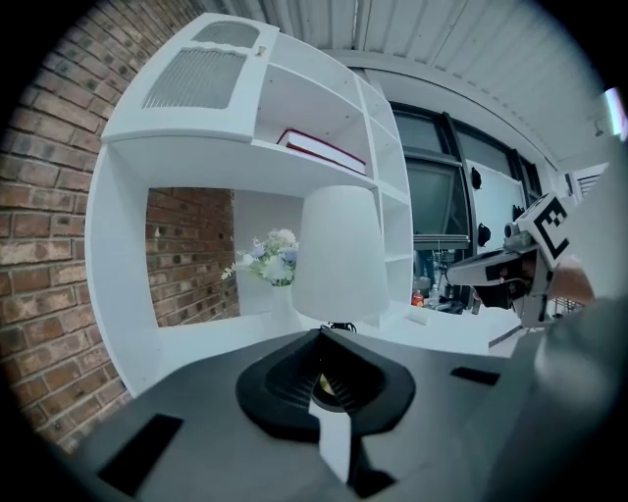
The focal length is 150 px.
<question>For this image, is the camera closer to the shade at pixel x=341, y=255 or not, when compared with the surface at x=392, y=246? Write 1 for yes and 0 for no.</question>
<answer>1</answer>
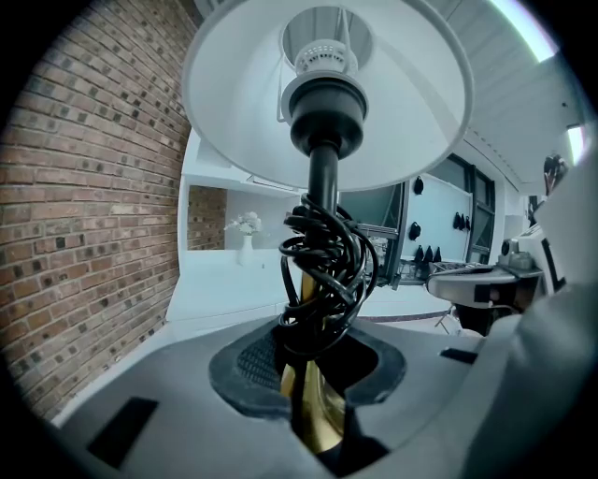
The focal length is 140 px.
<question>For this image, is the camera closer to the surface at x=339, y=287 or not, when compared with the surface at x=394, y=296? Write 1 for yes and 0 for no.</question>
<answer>1</answer>
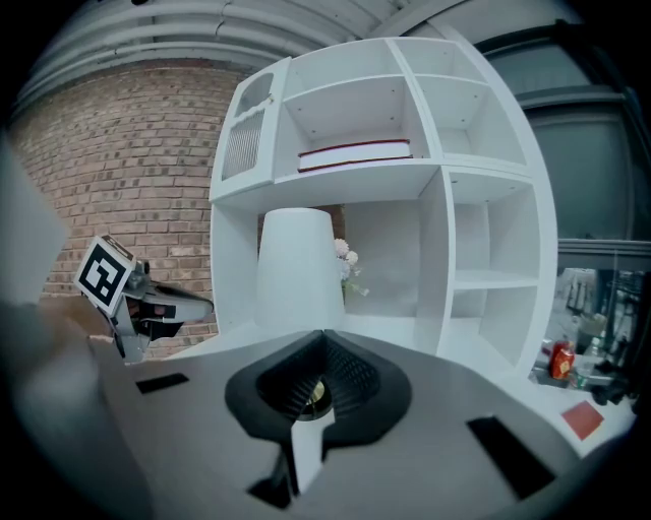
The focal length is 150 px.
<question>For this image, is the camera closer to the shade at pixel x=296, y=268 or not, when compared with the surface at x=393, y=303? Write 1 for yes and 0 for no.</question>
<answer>1</answer>
